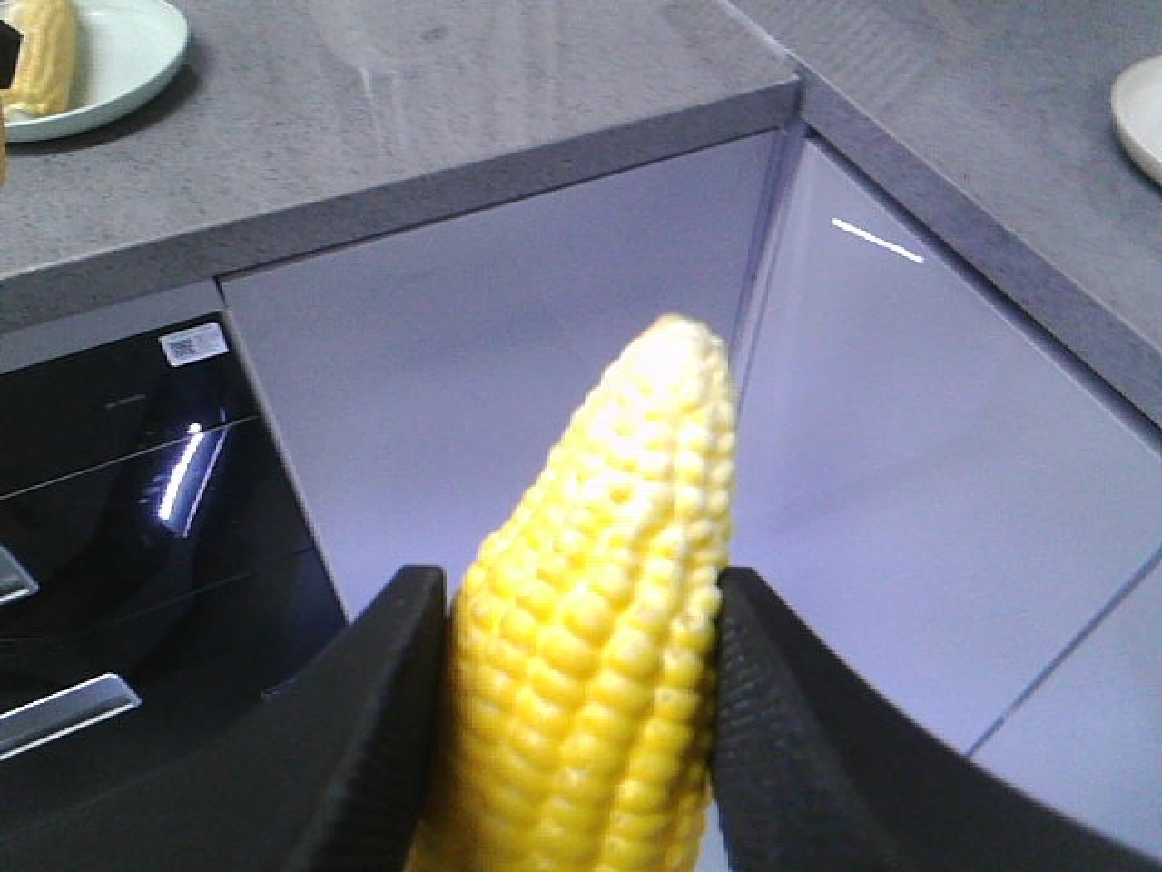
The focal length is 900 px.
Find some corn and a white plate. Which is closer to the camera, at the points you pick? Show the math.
Corn: pixel (578, 689), depth ≈ 10.2 cm
White plate: pixel (131, 40), depth ≈ 71.9 cm
Compare the depths: 10.2 < 71.9
Answer: corn
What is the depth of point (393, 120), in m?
0.655
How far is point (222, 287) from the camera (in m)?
0.635
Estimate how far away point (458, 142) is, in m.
0.635
